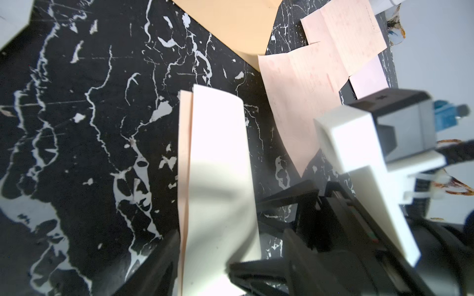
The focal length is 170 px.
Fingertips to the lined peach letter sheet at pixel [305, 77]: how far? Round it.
About 25 centimetres.
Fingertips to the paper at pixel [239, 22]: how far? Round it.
About 22 centimetres.
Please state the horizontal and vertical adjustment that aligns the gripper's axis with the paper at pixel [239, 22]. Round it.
Right 1 centimetre, then up 12 centimetres.
